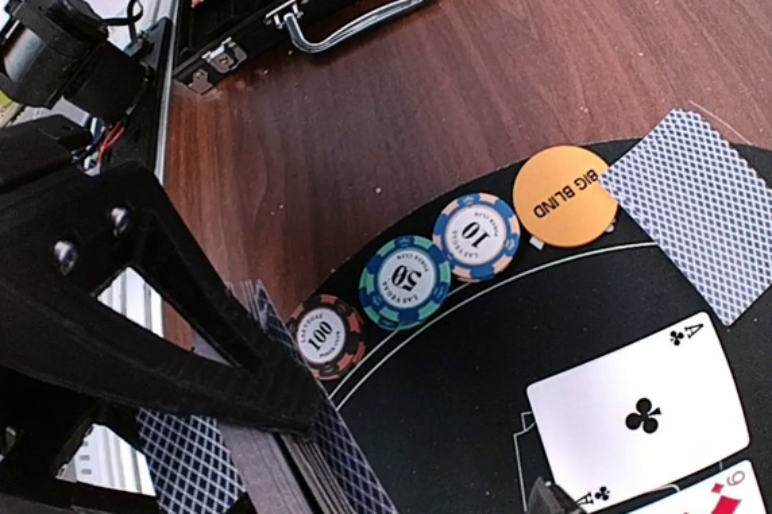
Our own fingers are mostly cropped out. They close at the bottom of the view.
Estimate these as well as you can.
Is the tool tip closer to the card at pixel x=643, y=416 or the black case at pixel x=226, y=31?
card
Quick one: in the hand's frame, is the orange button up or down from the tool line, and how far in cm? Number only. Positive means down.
-3.3
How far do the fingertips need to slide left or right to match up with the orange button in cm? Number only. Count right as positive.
7.3
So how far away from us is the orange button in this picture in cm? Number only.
19.2
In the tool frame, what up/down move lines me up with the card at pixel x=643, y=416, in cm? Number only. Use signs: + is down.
3.3
